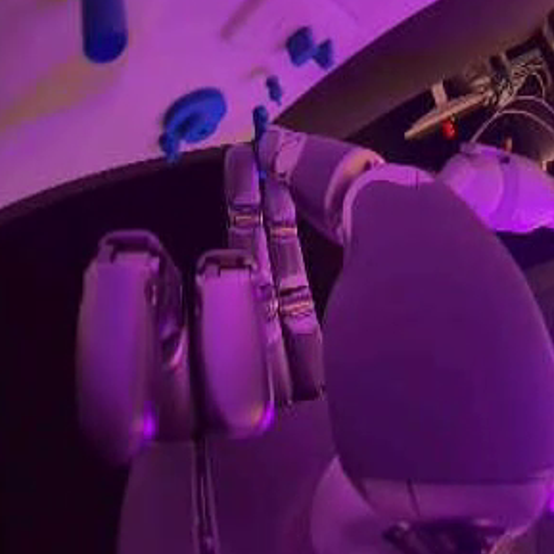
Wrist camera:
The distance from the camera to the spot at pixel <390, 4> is 16.1 cm.
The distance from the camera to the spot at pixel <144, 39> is 12.0 cm.
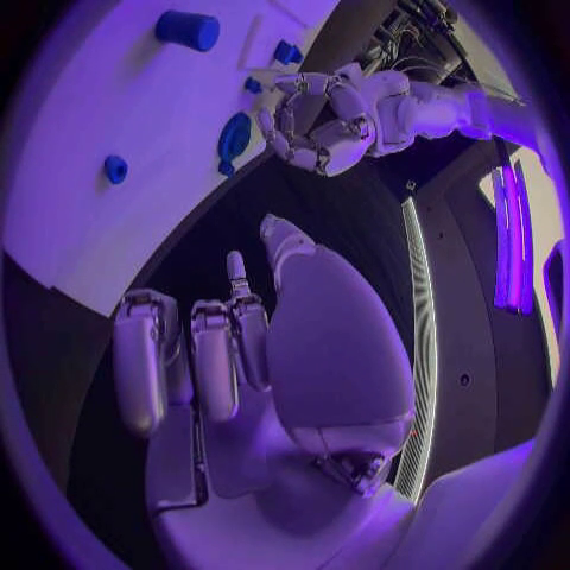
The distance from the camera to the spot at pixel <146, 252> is 15.8 cm.
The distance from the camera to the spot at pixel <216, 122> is 14.1 cm.
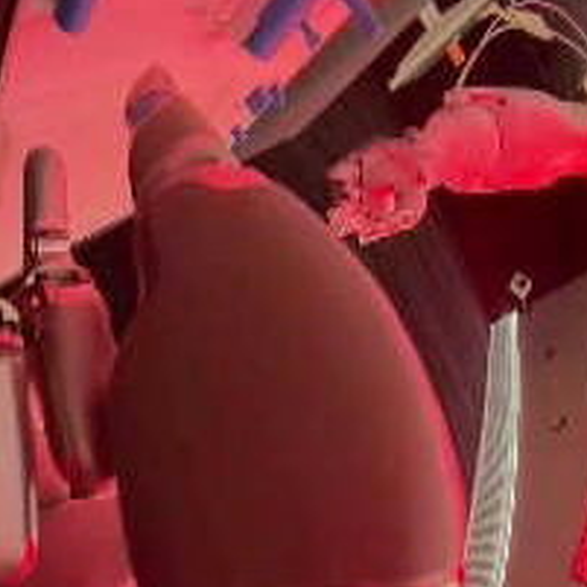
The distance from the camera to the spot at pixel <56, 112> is 17.0 cm.
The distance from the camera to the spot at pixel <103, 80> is 18.1 cm.
